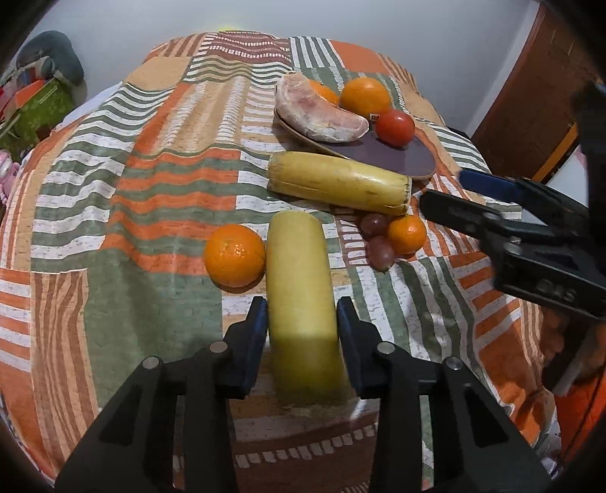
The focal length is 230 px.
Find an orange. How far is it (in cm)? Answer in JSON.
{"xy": [234, 252], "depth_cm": 12.2}
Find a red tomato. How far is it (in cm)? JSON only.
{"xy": [394, 127], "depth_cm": 23.3}
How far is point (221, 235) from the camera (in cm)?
12.4
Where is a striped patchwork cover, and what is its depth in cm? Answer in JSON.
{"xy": [116, 204], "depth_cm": 13.7}
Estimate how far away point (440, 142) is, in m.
0.300
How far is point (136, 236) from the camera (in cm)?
13.3
